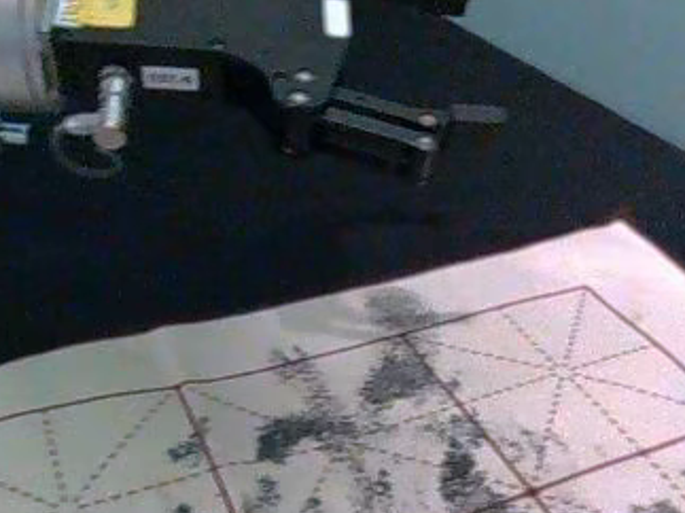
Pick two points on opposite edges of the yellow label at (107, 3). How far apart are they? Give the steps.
Physical span ≈ 2.1 cm
Edges: (68, 3), (136, 3)
Span in pixels = 136 - 68 = 68 px
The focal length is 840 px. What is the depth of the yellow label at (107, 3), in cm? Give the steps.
Distance = focal length × physical span / span in pixels = 840 × 2.1 / 68 = 25.9 cm
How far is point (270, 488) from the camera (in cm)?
28.5
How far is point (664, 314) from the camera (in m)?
0.377
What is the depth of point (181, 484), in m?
0.285
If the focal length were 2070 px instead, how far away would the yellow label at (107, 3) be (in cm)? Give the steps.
Distance = focal length × physical span / span in pixels = 2070 × 2.1 / 68 = 63.9 cm
